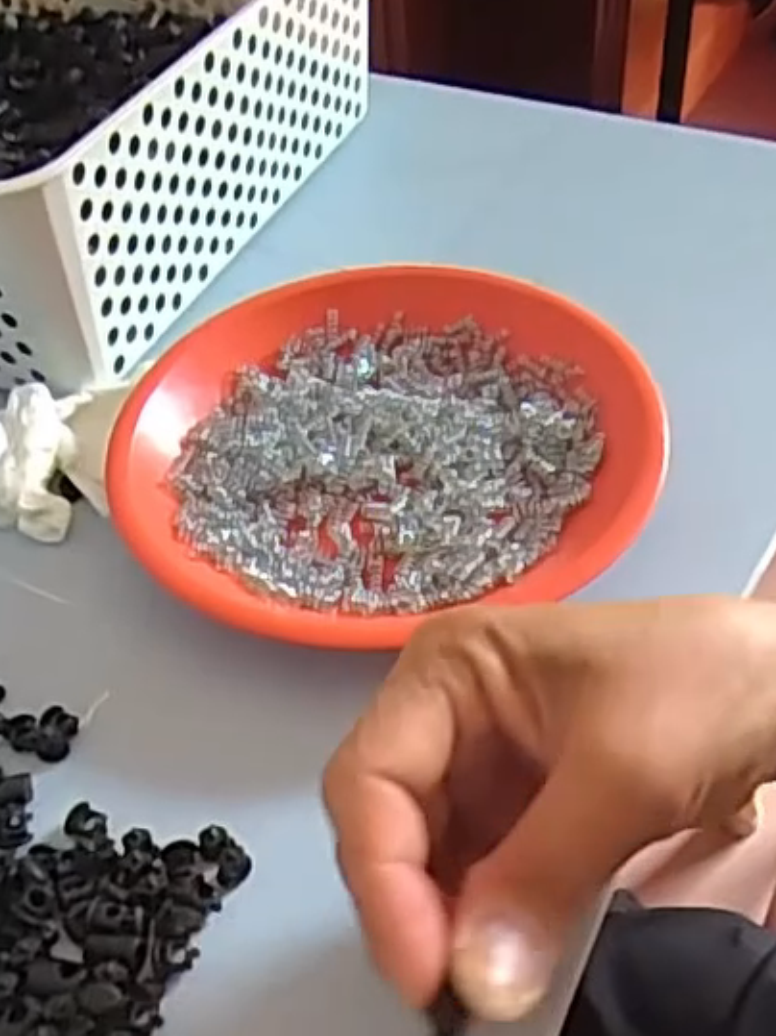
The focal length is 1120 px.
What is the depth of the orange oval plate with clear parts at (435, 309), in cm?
41.8
